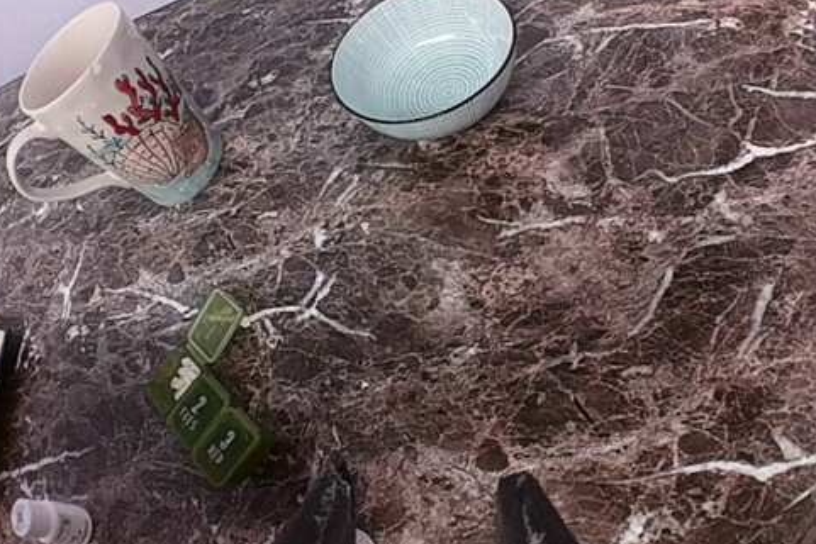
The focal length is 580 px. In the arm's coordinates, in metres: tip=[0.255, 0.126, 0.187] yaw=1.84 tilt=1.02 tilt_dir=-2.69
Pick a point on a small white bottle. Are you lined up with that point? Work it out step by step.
Small white bottle: at (55, 524)
Spot straight below the gripper: (540, 509)
Error right in the picture ≈ -0.288 m
Error up in the picture ≈ -0.030 m
Picture right, in the arm's axes = (cos(yaw), sin(yaw)) = (cos(1.84), sin(1.84)) = (-0.266, 0.964)
Picture up, in the arm's axes = (-sin(yaw), cos(yaw)) = (-0.964, -0.266)
Move = error right × picture right + error up × picture up = -0.288 × (-0.266, 0.964) + (-0.030) × (-0.964, -0.266) = (0.106, -0.270) m
New position = tip + move = (0.255, 0.126) + (0.106, -0.270) = (0.361, -0.144) m
Length of the move = √(0.106² + (-0.270)²) = 0.290 m
Lined up (within 0.02 m)? 0.290 ≥ 0.02, so no
